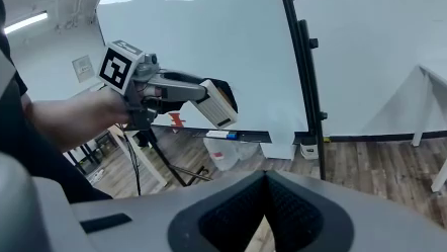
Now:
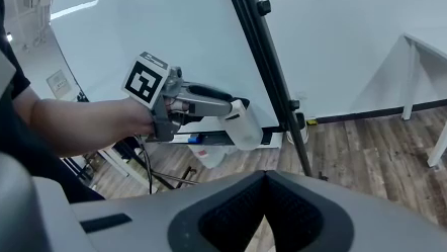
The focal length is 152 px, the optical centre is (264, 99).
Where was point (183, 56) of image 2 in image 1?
[242, 67]
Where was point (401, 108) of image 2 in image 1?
[412, 135]
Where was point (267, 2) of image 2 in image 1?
[315, 40]
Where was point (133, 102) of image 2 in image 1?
moved
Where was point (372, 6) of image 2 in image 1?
[392, 37]
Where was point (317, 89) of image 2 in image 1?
[333, 109]
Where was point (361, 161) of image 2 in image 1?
[368, 181]
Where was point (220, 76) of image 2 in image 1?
[270, 87]
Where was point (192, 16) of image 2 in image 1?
[257, 40]
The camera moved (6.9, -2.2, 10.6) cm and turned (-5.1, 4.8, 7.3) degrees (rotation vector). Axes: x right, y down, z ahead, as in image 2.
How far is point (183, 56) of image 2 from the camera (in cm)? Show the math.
Same point in image 1: (242, 67)
Lens distortion: too large to triangulate
Depth by eye ~ 31.6 cm
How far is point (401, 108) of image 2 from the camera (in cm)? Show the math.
Same point in image 1: (412, 135)
Lens distortion: too large to triangulate
Depth by eye ~ 114.1 cm
